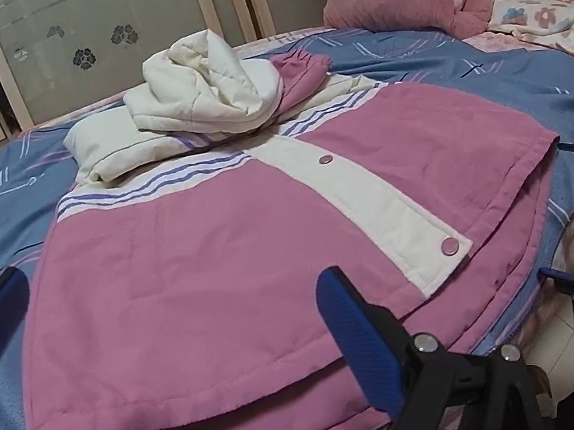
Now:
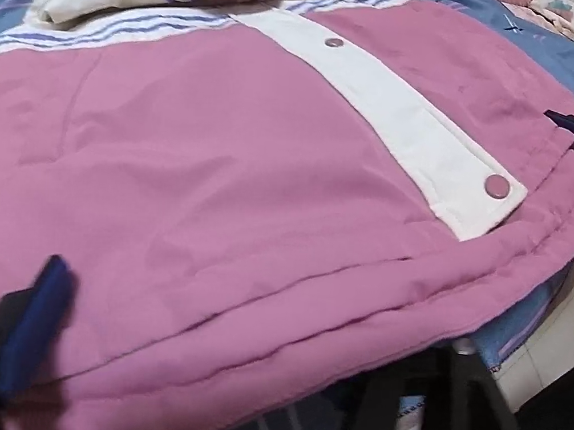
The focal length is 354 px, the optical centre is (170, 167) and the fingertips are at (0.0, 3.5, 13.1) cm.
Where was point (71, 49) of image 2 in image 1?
[129, 205]
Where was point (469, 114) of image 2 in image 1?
[432, 188]
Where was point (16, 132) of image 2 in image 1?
[119, 276]
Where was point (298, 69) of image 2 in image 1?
[303, 192]
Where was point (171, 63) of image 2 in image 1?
[212, 205]
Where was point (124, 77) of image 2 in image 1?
[183, 225]
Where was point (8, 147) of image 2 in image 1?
[118, 288]
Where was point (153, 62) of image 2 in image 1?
[199, 207]
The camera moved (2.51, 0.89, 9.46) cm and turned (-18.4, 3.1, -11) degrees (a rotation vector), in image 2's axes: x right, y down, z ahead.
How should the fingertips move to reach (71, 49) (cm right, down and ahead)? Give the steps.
In image 1: (129, 205)
Lens distortion: too large to triangulate
Estimated depth ≈ 28.5 cm
Right of the camera ≈ -8.5 cm
Down from the camera ≈ -10.2 cm
Offset = (right, down, depth) − fingertips = (-8.5, -10.2, 28.5) − (0.0, 3.5, 13.1) = (-8.5, -13.7, 15.4) cm
If I closed now, would that point be between the fingertips? no
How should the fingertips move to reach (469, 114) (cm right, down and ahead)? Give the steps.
In image 1: (432, 188)
Lens distortion: too large to triangulate
Estimated depth ≈ 16.5 cm
Right of the camera ≈ 19.4 cm
Down from the camera ≈ -3.4 cm
Offset = (right, down, depth) − fingertips = (19.4, -3.4, 16.5) − (0.0, 3.5, 13.1) = (19.4, -6.9, 3.4) cm
If I closed now, would that point be between the fingertips? no
